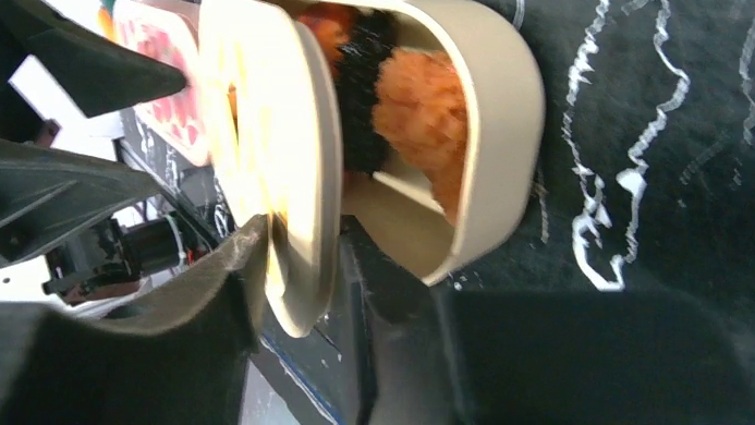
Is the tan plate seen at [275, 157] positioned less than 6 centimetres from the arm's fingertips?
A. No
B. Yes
B. Yes
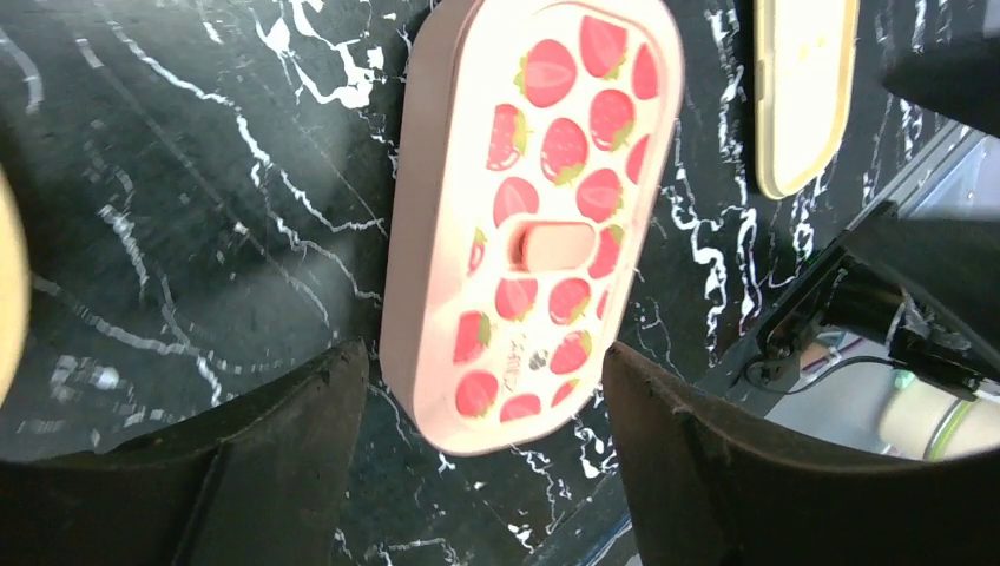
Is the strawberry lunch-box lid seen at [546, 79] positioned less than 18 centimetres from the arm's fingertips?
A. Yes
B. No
A. Yes
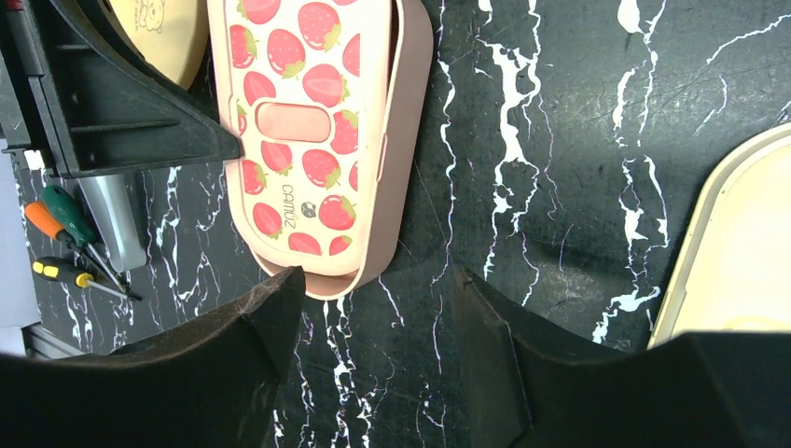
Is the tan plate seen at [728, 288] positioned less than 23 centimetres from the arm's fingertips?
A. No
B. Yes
B. Yes
